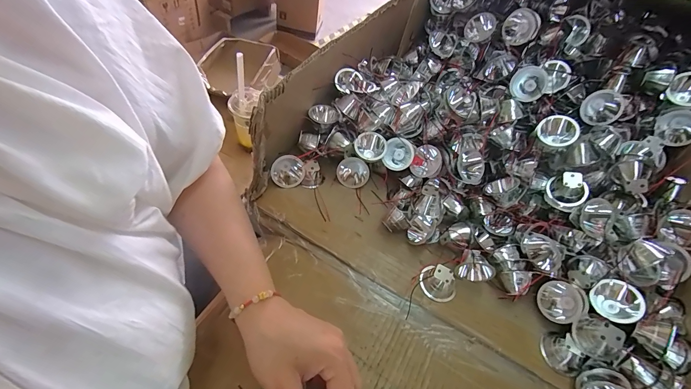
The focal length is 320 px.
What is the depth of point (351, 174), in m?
0.44
